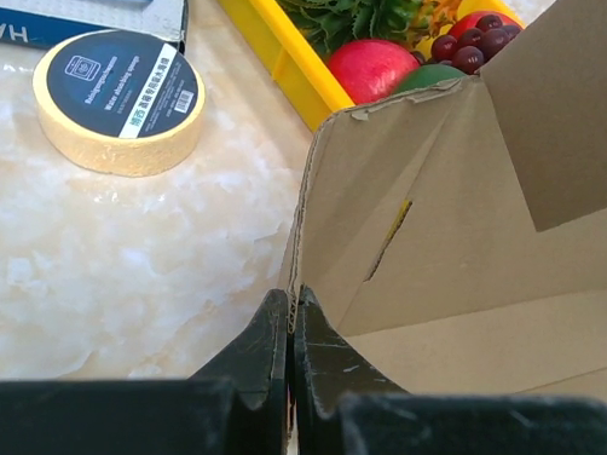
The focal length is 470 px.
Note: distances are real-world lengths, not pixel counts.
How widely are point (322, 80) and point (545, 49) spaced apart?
20.3 cm

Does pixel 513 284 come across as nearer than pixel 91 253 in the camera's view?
No

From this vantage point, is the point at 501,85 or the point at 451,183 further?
the point at 451,183

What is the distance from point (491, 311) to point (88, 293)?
0.894 ft

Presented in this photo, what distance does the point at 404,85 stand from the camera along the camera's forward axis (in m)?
0.307

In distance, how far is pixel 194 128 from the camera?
1.057 feet

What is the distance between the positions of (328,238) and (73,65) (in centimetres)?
22.2

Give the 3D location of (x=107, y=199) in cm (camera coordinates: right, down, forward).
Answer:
(-12.9, -1.9, 30.6)

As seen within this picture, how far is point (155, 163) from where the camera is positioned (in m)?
0.314

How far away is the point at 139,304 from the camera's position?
0.279m

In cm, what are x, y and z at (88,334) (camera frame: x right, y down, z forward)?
(-12.2, 6.1, 26.1)

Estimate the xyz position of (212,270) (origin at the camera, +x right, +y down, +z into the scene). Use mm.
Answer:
(-59, 28, 303)

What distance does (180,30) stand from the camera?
0.355m

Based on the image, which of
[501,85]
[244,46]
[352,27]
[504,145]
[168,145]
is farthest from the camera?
[244,46]

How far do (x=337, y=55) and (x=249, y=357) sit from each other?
305 mm

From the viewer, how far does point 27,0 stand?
327 millimetres

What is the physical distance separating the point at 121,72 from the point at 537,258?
0.295m

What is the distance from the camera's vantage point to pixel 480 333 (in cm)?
33.3

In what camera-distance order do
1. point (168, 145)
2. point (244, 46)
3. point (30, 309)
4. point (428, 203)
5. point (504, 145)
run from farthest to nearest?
point (244, 46) → point (168, 145) → point (30, 309) → point (428, 203) → point (504, 145)

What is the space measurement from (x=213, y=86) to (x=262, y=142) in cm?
6.4

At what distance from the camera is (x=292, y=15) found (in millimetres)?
393

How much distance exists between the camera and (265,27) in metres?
0.378

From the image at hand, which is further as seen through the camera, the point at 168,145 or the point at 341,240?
the point at 168,145
